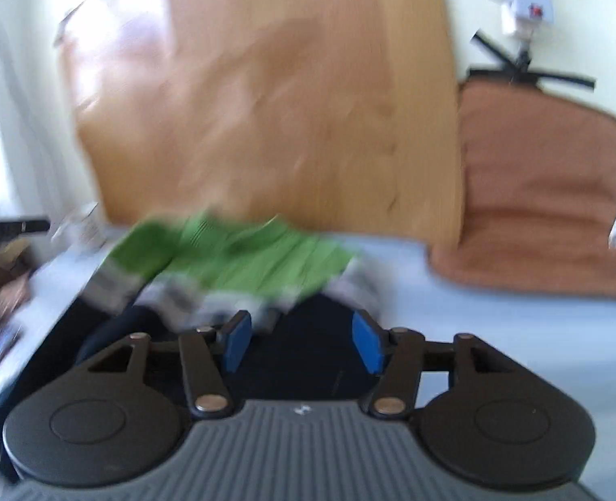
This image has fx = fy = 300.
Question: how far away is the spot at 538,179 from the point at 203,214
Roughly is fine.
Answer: 43 centimeters

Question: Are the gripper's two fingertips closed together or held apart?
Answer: The two fingertips are held apart.

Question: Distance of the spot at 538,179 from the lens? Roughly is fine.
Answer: 24 centimeters

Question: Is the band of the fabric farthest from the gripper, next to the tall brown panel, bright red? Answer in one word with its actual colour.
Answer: Green

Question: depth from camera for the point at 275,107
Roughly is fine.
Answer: 32 centimeters

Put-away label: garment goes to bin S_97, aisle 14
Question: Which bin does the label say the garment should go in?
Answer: Bin S_97

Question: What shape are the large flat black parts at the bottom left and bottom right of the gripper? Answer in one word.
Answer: Round

